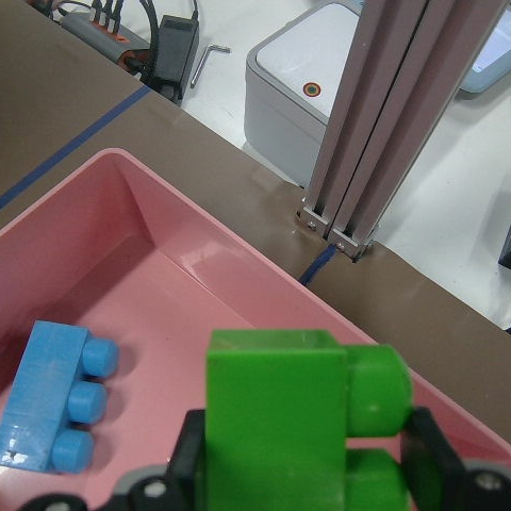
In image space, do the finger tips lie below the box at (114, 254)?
yes
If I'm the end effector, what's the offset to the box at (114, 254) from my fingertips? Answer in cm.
left by 14.0, up by 3.6 and forward by 24.7
